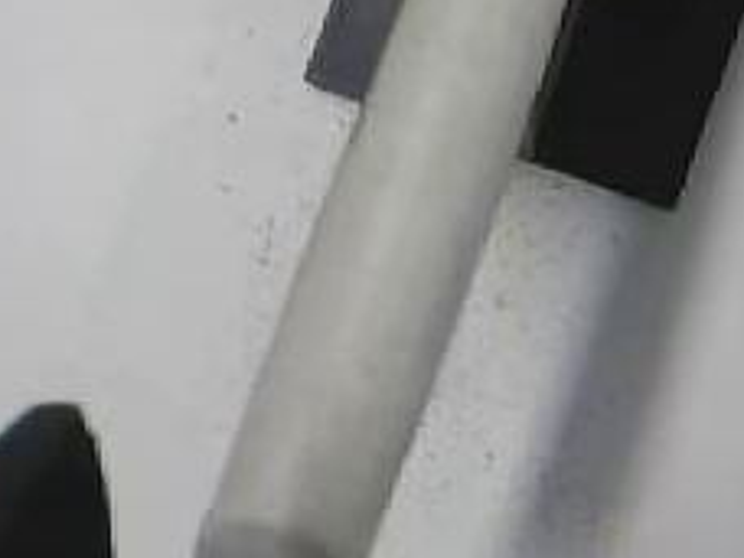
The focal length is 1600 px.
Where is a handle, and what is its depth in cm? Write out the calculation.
Position in the image: (406, 217)
Endpoints: (378, 71), (525, 126)
Size in pixels = sqrt((525 - 378)**2 + (126 - 71)**2) = 157 px
True size ~ 1.8 cm
Distance = focal length * true size / size in pixels = 1600 * 1.8 / 157 = 18.3 cm
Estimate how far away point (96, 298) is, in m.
0.32
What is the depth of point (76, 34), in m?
0.32
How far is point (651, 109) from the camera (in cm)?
31.4
